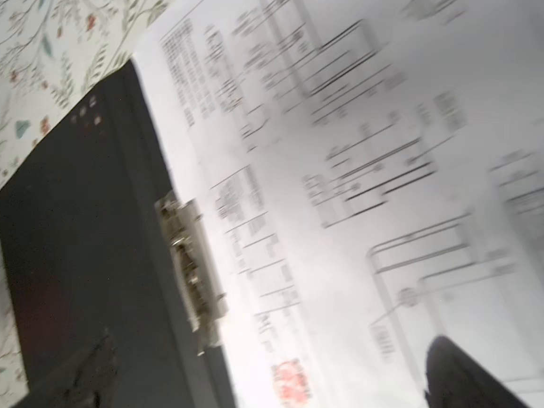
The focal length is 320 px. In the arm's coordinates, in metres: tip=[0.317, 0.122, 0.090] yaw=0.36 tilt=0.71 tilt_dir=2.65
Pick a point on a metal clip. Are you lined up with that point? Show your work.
Metal clip: at (179, 217)
Spot straight below the gripper: (344, 286)
Offset right in the picture: about -0.111 m
Offset up in the picture: about 0.030 m
Picture right, in the arm's axes = (cos(yaw), sin(yaw)) = (cos(0.36), sin(0.36)) = (0.936, 0.352)
Picture up, in the arm's axes = (-sin(yaw), cos(yaw)) = (-0.352, 0.936)
Move = offset right * picture right + offset up * picture up = -0.111 * (0.936, 0.352) + 0.030 * (-0.352, 0.936) = (-0.114, -0.011) m
Goal = tip + move = (0.317, 0.122) + (-0.114, -0.011) = (0.203, 0.111) m
Distance to move = sqrt((-0.114)^2 + (-0.011)^2) = 0.115 m
Lined up (within 0.02 m)? 0.115 >= 0.02, so no
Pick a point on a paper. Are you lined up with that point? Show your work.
Paper: at (412, 152)
Spot straight below the gripper: (344, 286)
Offset right in the picture: about 0.033 m
Offset up in the picture: about 0.062 m
Picture right, in the arm's axes = (cos(yaw), sin(yaw)) = (cos(0.36), sin(0.36)) = (0.936, 0.352)
Picture up, in the arm's axes = (-sin(yaw), cos(yaw)) = (-0.352, 0.936)
Move = offset right * picture right + offset up * picture up = 0.033 * (0.936, 0.352) + 0.062 * (-0.352, 0.936) = (0.009, 0.070) m
Goal = tip + move = (0.317, 0.122) + (0.009, 0.070) = (0.326, 0.192) m
Distance to move = sqrt(0.009^2 + 0.070^2) = 0.071 m
Lined up (within 0.02 m)? 0.071 >= 0.02, so no
